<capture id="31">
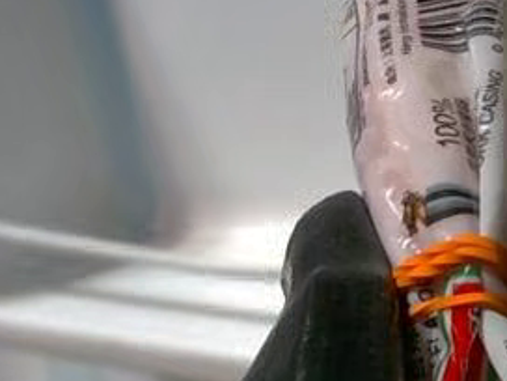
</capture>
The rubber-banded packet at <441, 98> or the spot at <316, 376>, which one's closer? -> the spot at <316, 376>
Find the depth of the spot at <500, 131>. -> 80 millimetres
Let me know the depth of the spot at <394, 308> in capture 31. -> 70 millimetres
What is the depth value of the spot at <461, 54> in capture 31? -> 86 millimetres
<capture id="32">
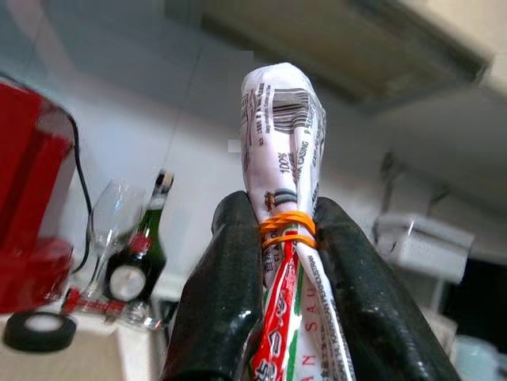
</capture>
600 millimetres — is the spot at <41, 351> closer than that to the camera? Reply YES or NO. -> YES
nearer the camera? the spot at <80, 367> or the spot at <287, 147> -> the spot at <287, 147>
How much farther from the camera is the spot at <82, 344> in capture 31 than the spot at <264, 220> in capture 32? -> 130 millimetres
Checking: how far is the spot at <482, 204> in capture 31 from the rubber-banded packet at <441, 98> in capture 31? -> 14 millimetres
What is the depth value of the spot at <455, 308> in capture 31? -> 68 millimetres
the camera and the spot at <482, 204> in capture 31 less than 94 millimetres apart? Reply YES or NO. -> YES
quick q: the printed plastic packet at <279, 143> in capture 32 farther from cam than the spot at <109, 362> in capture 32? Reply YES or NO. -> NO
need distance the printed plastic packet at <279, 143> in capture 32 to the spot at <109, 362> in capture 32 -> 362 millimetres
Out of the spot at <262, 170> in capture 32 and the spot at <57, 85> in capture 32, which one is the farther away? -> the spot at <57, 85> in capture 32
